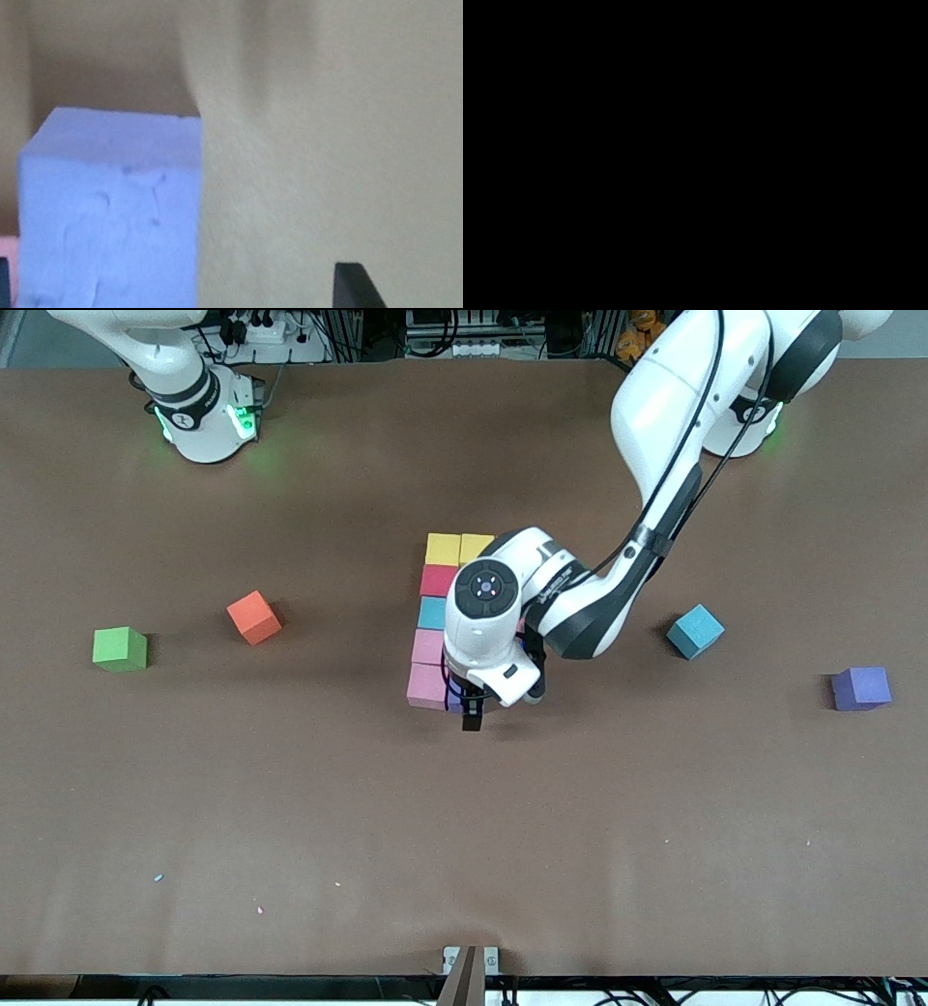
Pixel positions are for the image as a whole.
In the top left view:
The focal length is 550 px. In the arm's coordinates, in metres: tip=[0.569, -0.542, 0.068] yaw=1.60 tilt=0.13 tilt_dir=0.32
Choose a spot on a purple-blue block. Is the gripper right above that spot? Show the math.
Purple-blue block: pixel (111, 216)
Where the gripper would land: (174, 264)
Offset right in the picture ≈ -0.019 m
Offset up in the picture ≈ 0.018 m
Picture right, in the arm's axes = (cos(yaw), sin(yaw)) = (cos(1.60), sin(1.60)) = (-0.029, 1.000)
Picture up, in the arm's axes = (-sin(yaw), cos(yaw)) = (-1.000, -0.029)
Move = offset right × picture right + offset up × picture up = -0.019 × (-0.029, 1.000) + 0.018 × (-1.000, -0.029) = (-0.017, -0.020) m
Goal = tip + move = (0.569, -0.542) + (-0.017, -0.020) = (0.552, -0.562) m
Length of the move = √((-0.017)² + (-0.020)²) = 0.026 m
Lined up (within 0.02 m)? 0.026 ≥ 0.02, so no
